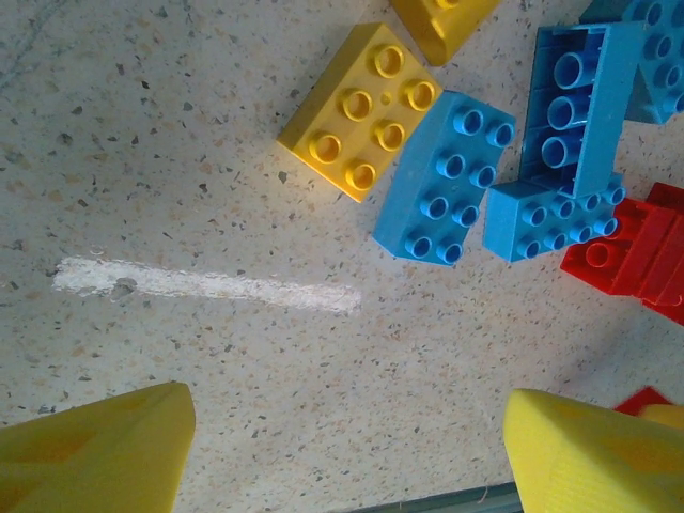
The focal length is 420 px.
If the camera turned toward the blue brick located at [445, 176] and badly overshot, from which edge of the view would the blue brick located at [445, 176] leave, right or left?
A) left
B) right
A
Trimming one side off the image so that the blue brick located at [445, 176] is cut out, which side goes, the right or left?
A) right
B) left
A
